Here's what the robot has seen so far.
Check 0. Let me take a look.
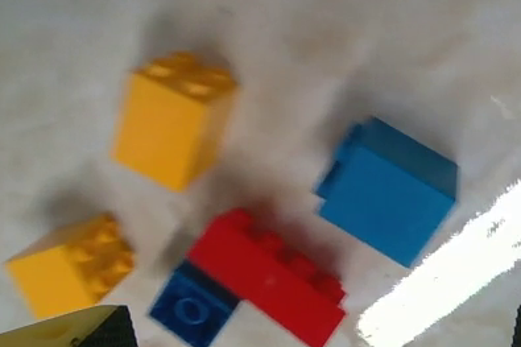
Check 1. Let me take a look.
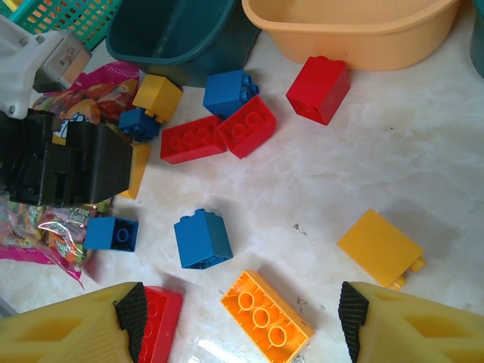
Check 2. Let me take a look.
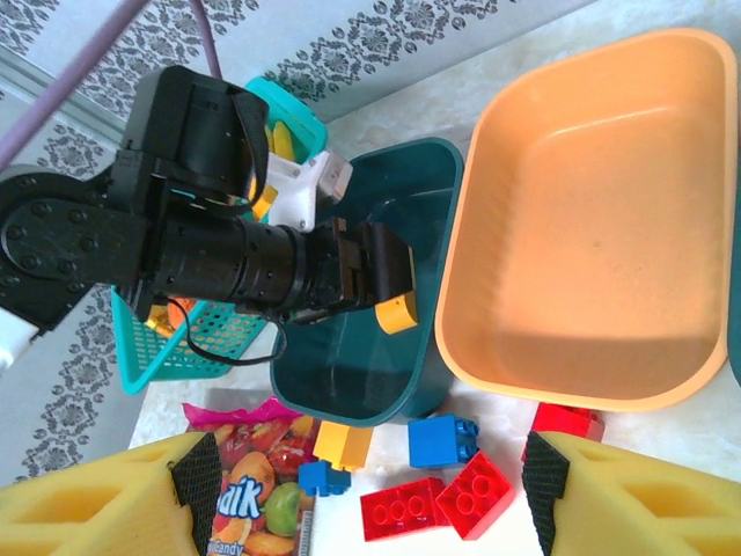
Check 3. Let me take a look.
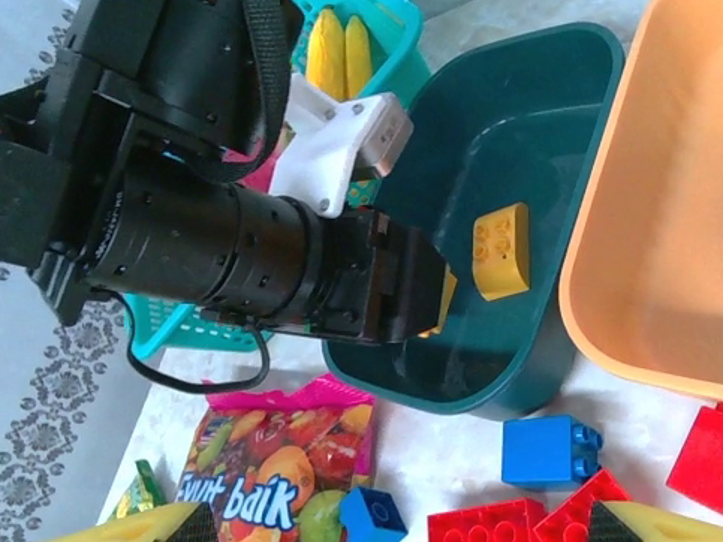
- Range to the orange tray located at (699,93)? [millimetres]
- 334 millimeters
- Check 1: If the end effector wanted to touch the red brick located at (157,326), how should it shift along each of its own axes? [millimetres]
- 69 millimeters to the left / 137 millimeters down / 99 millimeters forward
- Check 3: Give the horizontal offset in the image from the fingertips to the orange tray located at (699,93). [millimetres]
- 172 millimeters to the right
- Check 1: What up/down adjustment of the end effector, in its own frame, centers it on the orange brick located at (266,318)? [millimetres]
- 105 millimeters down
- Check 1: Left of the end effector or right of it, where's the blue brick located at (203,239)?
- left
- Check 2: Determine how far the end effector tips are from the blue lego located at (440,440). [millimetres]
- 237 millimeters
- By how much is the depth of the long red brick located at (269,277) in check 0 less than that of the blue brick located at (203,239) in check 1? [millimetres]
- 38 millimeters
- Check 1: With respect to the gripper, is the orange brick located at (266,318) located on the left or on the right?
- right
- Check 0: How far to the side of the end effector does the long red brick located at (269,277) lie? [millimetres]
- 20 millimeters to the left
